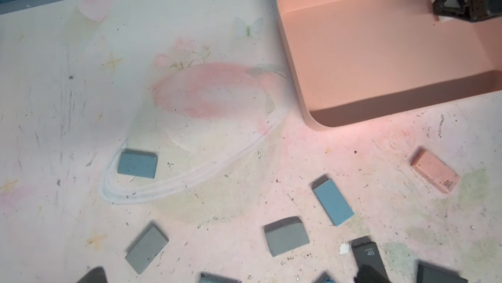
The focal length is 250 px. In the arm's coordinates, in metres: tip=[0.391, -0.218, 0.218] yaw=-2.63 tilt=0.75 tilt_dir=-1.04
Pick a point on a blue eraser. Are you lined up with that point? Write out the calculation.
Blue eraser: at (333, 201)
Going straight down, the gripper lands at: (233, 226)
Error right in the picture ~ 0.113 m
Error up in the picture ~ 0.026 m
Picture right, in the arm's axes = (cos(yaw), sin(yaw)) = (cos(-2.63), sin(-2.63)) = (-0.872, -0.490)
Picture up, in the arm's axes = (-sin(yaw), cos(yaw)) = (0.490, -0.872)
Move = error right * picture right + error up * picture up = 0.113 * (-0.872, -0.490) + 0.026 * (0.490, -0.872) = (-0.086, -0.078) m
New position = tip + move = (0.391, -0.218) + (-0.086, -0.078) = (0.305, -0.296) m
Distance to move = sqrt((-0.086)**2 + (-0.078)**2) = 0.116 m
Lined up (within 0.02 m)? 0.116 >= 0.02, so no
